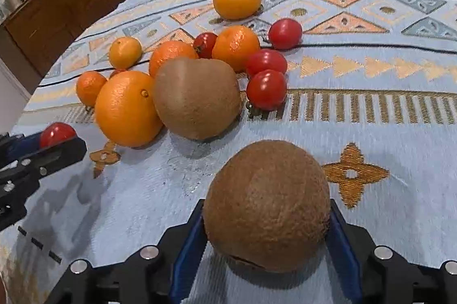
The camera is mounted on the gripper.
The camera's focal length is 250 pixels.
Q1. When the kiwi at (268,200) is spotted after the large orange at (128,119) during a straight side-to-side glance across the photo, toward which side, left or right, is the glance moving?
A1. right

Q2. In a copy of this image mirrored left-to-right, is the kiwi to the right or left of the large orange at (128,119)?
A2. left

